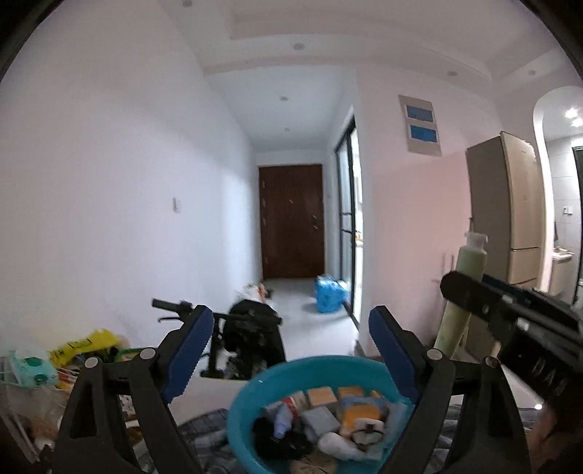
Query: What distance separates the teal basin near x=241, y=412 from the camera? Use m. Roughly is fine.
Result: 0.3 metres
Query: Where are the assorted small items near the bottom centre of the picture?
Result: They are in a round, shallow container on the floor.
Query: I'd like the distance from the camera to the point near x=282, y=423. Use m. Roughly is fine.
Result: 0.3 metres
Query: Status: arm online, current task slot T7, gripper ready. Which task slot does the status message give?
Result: The status message gives task slot T7.
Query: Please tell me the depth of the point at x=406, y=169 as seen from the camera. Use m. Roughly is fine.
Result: 1.4 metres
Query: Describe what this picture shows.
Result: A black gripper is held up in a white-walled room with a hallway leading to a brown door, and a teal basin of assorted items sits on the floor among other belongings.
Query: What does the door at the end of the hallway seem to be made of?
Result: Brown wood, it seems.
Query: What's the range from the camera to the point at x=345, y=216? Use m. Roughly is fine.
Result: 2.8 metres
